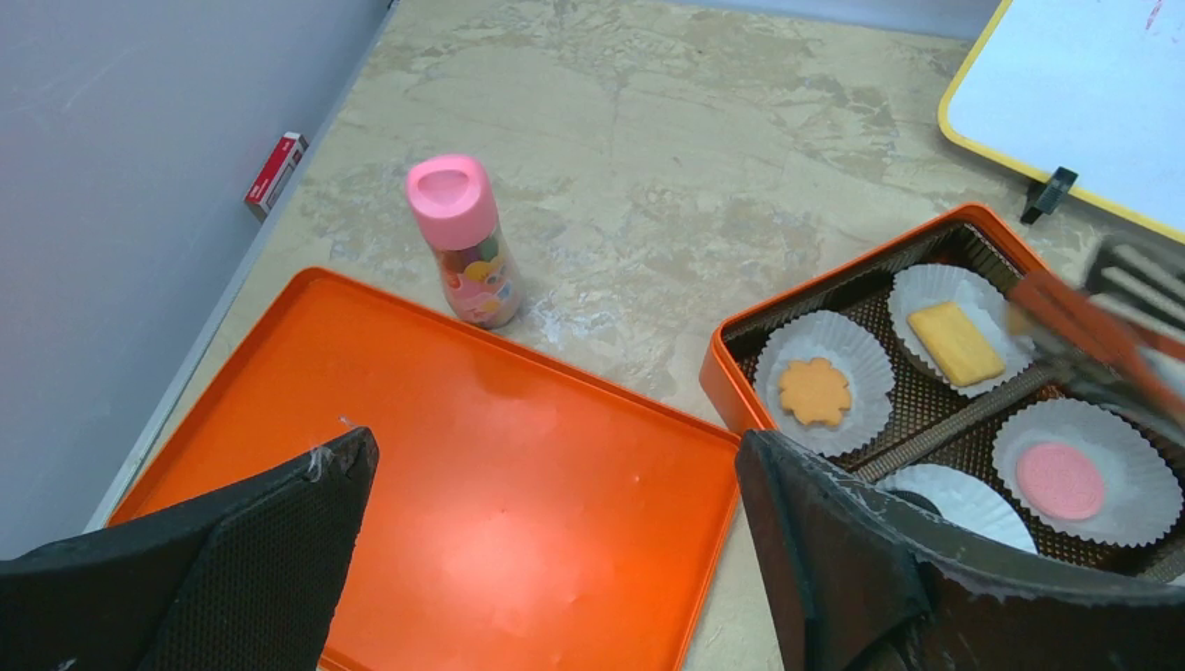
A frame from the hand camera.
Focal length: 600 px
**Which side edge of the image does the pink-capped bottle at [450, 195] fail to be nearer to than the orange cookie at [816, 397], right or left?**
right

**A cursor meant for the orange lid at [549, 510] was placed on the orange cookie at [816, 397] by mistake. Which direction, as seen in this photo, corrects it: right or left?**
left

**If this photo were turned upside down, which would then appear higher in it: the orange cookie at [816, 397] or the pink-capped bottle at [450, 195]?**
the orange cookie

